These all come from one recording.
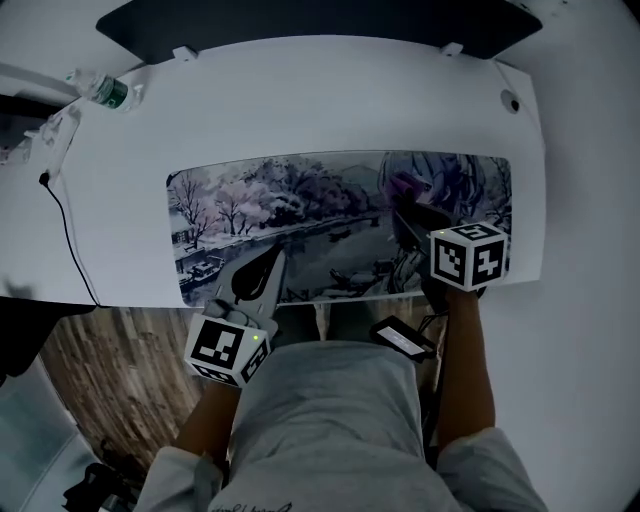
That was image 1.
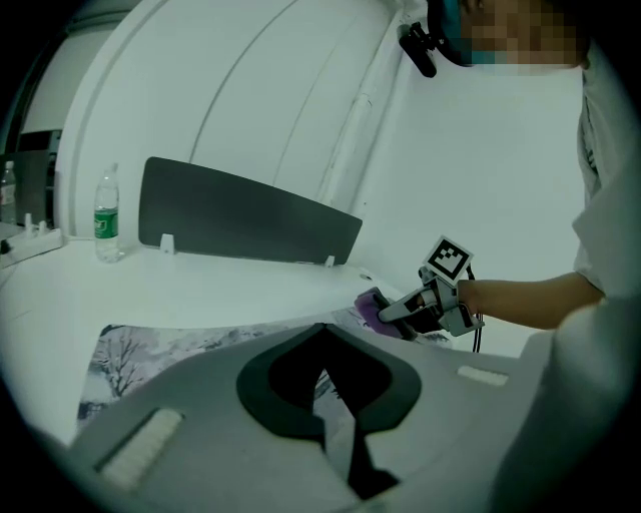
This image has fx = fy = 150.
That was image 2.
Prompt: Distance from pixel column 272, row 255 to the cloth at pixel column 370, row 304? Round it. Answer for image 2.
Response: 38cm

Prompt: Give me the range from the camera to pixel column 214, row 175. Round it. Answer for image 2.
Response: 32cm

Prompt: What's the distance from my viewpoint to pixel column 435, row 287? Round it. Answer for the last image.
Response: 21cm

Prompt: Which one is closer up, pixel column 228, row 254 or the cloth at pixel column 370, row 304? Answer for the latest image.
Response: The cloth at pixel column 370, row 304

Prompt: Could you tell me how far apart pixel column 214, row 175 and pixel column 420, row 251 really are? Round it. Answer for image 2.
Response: 86cm

